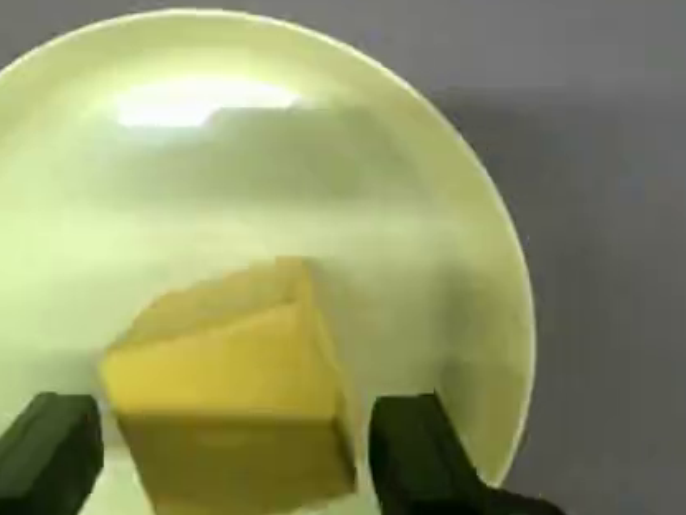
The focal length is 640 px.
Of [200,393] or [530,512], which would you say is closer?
[530,512]

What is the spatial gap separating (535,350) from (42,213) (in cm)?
15.1

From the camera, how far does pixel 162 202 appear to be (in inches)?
7.04

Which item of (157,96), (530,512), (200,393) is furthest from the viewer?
(157,96)

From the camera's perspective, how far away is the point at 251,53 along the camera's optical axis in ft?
0.551

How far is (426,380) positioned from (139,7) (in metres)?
0.137

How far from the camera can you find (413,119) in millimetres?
170

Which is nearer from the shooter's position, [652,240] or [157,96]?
[157,96]

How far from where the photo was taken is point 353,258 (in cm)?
18.3

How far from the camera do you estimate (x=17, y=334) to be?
185 mm

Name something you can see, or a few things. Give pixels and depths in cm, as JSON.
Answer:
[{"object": "yellow cube", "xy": [234, 418], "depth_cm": 14.4}, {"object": "yellow plate", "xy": [193, 136], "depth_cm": 17.5}]

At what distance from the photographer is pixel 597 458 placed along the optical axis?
0.206 meters

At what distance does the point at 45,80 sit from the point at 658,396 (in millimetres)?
200

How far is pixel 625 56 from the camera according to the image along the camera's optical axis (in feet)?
0.595

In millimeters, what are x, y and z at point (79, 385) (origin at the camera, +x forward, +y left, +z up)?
(189, 80, -39)

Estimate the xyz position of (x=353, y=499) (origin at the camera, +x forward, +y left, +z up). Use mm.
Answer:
(198, -3, -72)

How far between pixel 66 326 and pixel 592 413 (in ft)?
0.524

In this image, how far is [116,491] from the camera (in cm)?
19.6
